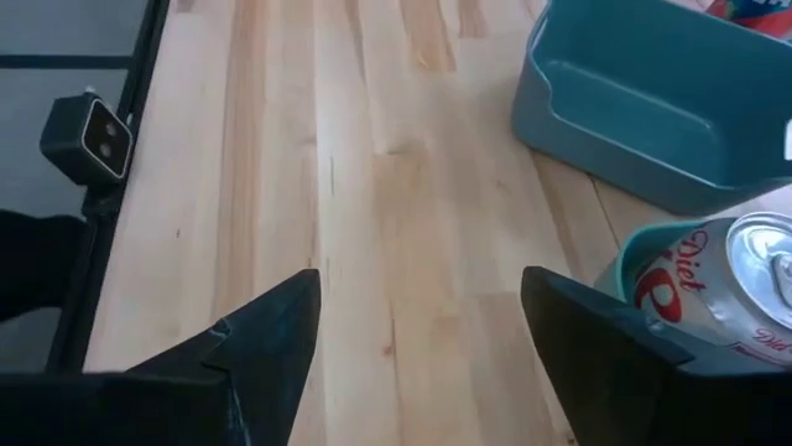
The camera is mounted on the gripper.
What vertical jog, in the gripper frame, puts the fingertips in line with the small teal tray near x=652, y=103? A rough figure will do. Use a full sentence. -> In gripper coordinates, the vertical correction needed to align with the small teal tray near x=652, y=103 is 3 centimetres up.
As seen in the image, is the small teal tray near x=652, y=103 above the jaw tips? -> Yes.
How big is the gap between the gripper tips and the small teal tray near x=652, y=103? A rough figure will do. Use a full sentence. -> From the end effector fingertips to the small teal tray near x=652, y=103 it is 37 centimetres.
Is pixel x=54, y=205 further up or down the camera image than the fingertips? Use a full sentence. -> In the camera image, pixel x=54, y=205 appears further up.
